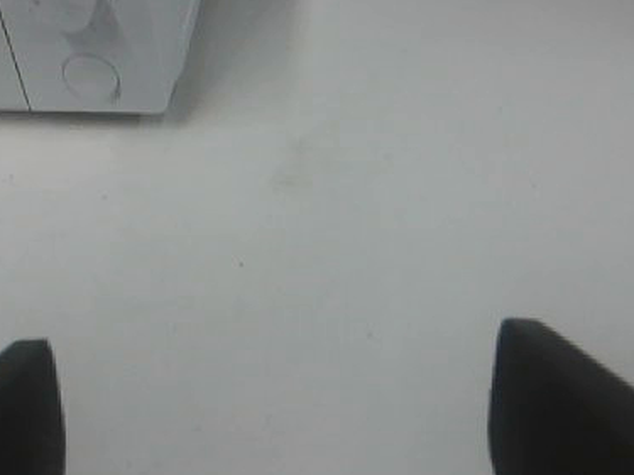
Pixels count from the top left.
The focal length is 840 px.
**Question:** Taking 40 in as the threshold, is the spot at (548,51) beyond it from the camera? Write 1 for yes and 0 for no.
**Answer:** 0

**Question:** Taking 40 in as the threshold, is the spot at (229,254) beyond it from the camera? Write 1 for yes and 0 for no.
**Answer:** 0

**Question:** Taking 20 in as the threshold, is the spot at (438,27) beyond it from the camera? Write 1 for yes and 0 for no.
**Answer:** 1

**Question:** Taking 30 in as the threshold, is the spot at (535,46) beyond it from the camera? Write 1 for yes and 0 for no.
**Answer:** 0

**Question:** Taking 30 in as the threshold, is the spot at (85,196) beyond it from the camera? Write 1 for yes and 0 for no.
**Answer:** 0

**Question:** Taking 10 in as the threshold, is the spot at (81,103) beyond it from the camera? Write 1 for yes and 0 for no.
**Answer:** 1

